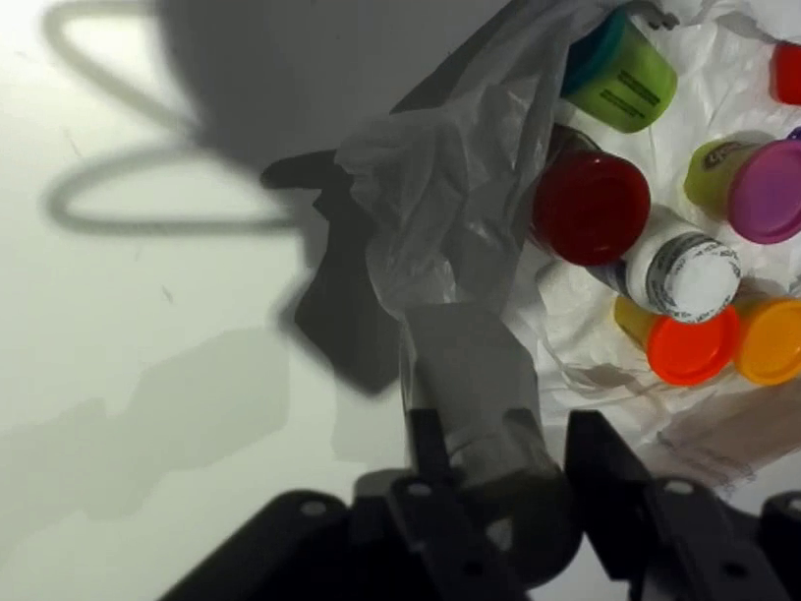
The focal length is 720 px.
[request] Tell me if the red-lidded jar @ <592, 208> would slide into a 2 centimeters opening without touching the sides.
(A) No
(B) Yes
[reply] (A) No
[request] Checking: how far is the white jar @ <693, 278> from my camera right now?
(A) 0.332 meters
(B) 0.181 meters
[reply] (A) 0.332 meters
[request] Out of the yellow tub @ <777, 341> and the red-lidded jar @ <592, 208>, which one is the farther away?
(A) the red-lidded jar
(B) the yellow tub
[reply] (B) the yellow tub
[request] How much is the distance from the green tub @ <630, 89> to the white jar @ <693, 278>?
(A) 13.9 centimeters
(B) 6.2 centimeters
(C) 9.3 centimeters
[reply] (C) 9.3 centimeters
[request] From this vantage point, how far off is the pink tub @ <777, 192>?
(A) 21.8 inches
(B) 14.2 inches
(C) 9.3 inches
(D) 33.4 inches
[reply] (B) 14.2 inches
